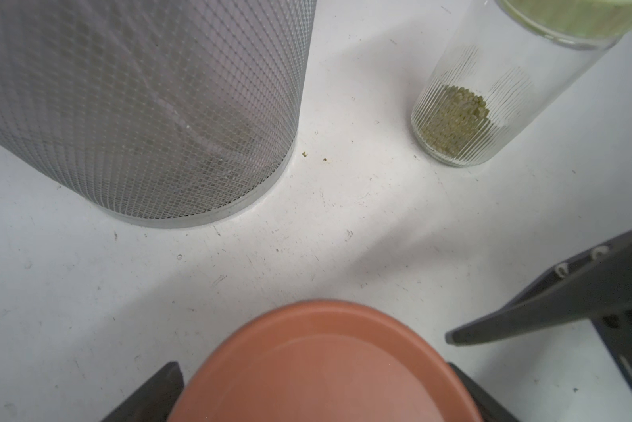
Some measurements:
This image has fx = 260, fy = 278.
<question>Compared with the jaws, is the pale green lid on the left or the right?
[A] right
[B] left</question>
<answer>A</answer>
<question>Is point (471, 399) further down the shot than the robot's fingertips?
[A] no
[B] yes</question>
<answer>B</answer>
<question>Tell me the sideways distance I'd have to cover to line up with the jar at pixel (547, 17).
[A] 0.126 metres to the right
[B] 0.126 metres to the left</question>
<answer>A</answer>
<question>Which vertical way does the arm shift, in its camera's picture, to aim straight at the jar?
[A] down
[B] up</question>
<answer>B</answer>
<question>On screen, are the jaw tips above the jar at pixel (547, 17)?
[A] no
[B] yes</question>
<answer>A</answer>
